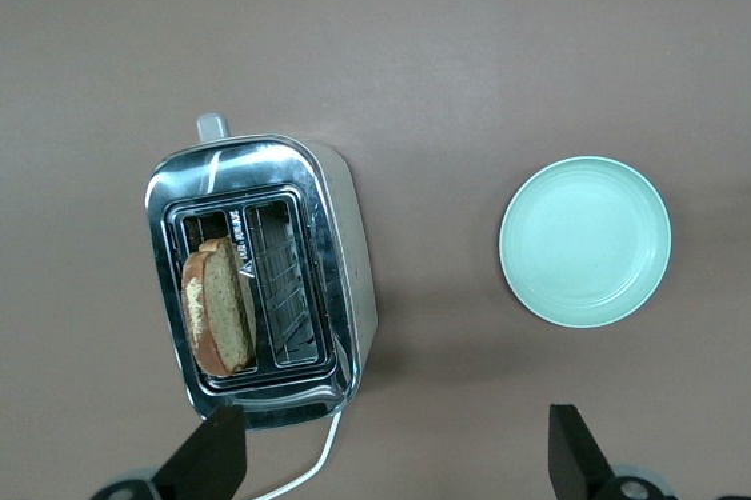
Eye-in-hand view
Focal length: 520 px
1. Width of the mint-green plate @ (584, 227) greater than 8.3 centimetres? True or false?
True.
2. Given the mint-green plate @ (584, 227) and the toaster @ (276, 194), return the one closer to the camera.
The toaster.
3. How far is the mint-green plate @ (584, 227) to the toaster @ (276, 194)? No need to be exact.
Roughly 0.36 metres.
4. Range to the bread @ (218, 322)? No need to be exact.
Roughly 0.40 metres.
